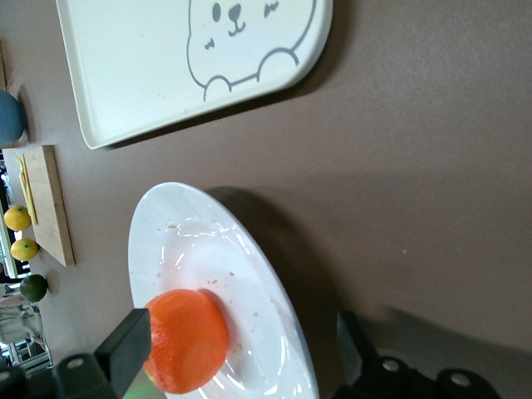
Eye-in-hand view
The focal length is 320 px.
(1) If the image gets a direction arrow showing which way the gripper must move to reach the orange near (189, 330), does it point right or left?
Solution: Left
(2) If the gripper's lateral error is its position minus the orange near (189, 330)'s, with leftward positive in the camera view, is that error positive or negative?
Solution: Negative
